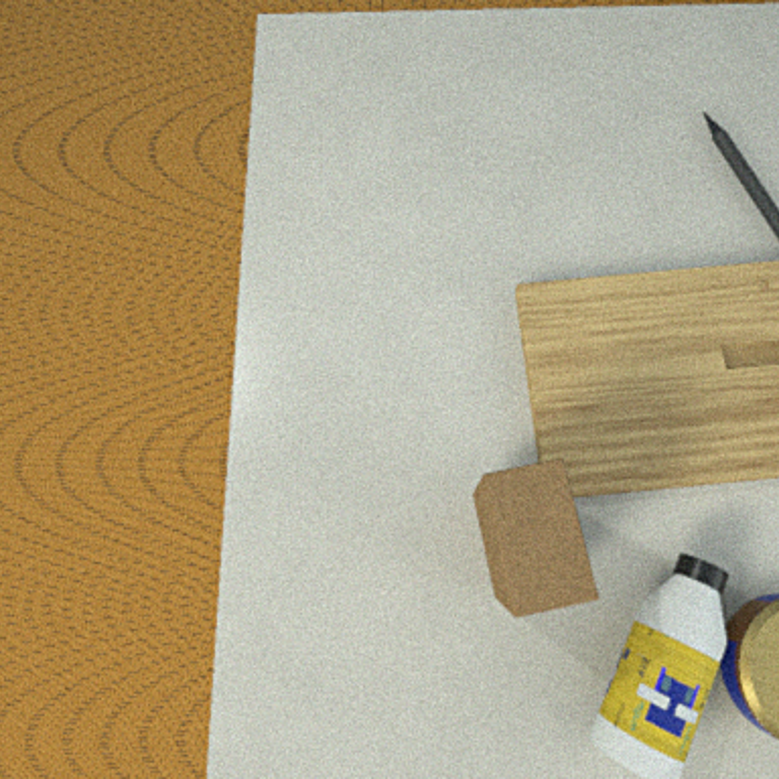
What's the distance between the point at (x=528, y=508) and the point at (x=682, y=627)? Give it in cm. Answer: 13.2
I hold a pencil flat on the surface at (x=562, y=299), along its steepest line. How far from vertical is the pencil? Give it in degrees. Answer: 90
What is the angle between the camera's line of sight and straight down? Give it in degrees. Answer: 16
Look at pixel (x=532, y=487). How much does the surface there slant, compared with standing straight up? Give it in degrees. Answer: 90
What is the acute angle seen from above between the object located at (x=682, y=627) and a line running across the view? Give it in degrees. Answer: 62
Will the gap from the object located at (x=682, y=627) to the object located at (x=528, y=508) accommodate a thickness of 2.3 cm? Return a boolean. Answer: True
